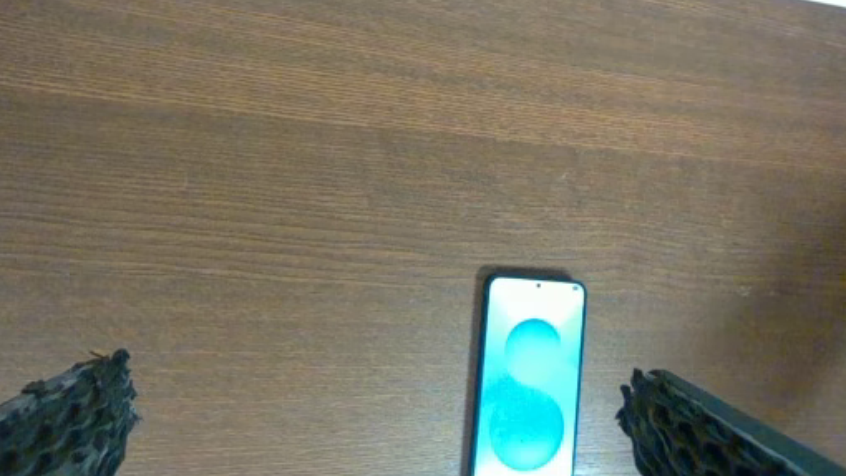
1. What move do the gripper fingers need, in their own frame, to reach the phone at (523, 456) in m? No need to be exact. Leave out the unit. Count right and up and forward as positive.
+0.09, -0.24, +0.18
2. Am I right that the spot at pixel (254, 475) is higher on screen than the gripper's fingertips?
no
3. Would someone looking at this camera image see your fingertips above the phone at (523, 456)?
yes
